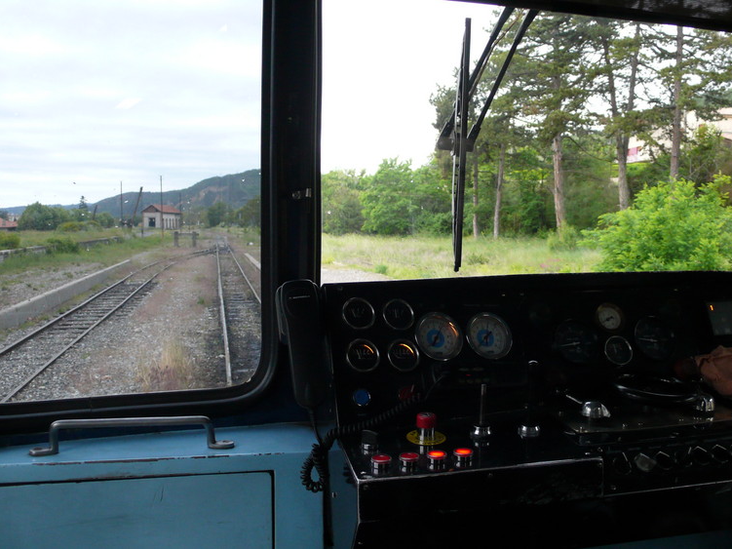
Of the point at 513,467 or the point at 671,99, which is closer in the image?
the point at 513,467

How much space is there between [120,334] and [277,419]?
0.51 metres

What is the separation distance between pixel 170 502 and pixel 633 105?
1.83 m

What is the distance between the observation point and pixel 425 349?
1.68 m

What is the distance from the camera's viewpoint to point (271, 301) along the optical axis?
1953 millimetres

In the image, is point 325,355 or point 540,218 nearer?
point 325,355

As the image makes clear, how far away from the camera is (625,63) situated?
2114 mm

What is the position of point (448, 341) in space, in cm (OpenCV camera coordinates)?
(22, 18, 171)

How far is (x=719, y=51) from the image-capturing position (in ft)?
7.40

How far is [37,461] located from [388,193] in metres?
1.17

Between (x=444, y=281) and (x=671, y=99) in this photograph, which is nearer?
(x=444, y=281)

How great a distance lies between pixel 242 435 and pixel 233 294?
408 millimetres

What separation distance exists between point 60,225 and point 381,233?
0.90 m

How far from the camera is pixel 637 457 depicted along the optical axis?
1.35 m

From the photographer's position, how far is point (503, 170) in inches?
78.5

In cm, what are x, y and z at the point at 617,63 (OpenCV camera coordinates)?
(82, -69, 211)

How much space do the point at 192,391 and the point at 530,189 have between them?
1.18m

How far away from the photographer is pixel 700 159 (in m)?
2.26

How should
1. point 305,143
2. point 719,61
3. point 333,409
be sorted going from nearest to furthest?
1. point 333,409
2. point 305,143
3. point 719,61

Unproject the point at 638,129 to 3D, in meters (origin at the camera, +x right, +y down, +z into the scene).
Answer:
(0.91, -0.48, 2.14)

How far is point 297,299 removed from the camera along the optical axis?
1.63 metres

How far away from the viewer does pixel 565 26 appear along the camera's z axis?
6.73 feet

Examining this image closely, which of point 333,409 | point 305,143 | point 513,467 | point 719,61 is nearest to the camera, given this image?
point 513,467
